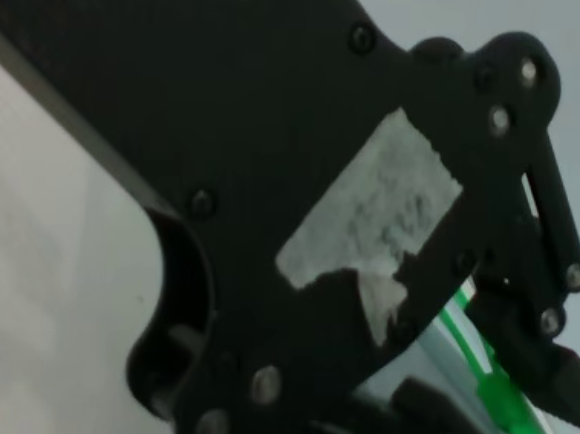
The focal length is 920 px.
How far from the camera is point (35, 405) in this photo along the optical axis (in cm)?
29.6

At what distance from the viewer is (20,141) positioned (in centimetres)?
35.6

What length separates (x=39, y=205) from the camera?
1.128 feet

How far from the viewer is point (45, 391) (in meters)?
0.30

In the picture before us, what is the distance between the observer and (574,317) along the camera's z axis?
1.555 ft
